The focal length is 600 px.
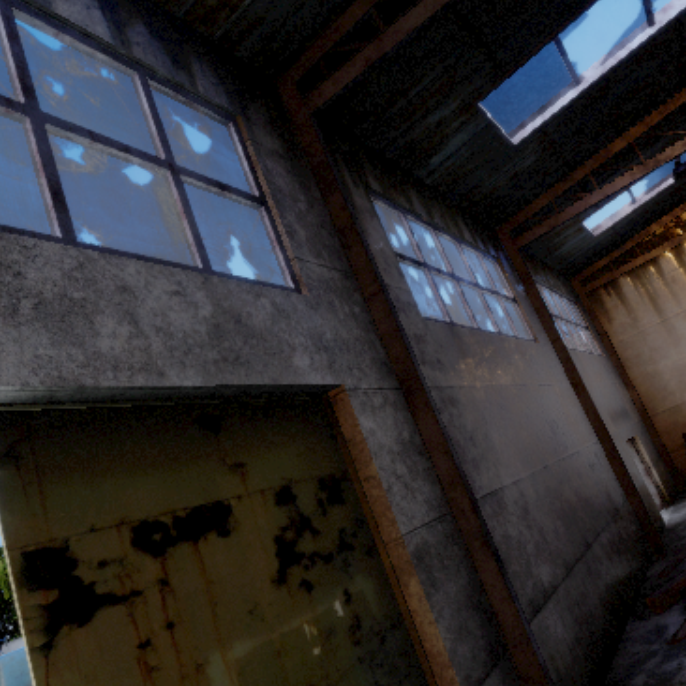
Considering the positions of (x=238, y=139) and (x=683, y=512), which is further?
(x=683, y=512)

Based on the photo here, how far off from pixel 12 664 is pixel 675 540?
1496 cm

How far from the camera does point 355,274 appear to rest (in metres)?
6.58

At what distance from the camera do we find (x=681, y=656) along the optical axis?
6520 millimetres

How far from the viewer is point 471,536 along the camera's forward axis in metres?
5.68

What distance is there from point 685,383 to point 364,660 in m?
18.1

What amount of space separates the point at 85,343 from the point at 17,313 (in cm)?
36

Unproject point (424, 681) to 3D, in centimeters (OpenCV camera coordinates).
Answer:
(65, 265, 464)

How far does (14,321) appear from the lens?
10.5 ft

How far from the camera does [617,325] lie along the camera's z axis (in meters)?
19.8

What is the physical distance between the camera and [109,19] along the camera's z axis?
5.18m

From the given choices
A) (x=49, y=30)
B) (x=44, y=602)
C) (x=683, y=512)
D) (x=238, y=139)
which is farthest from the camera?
(x=683, y=512)

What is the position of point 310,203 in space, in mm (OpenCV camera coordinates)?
(-323, -1503, 6555)

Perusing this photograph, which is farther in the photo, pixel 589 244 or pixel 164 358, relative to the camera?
pixel 589 244

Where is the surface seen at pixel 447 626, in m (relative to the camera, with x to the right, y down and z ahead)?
(0.87, 2.33, 4.83)

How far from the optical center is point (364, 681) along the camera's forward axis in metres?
4.15

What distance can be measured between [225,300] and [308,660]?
254 centimetres

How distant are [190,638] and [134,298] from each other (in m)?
2.00

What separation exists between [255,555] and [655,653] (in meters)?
5.83

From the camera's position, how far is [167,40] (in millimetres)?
5781

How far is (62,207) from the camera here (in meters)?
3.89

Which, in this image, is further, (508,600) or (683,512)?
(683,512)

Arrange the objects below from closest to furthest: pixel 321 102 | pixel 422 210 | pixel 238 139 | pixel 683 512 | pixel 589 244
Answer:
1. pixel 238 139
2. pixel 321 102
3. pixel 422 210
4. pixel 683 512
5. pixel 589 244
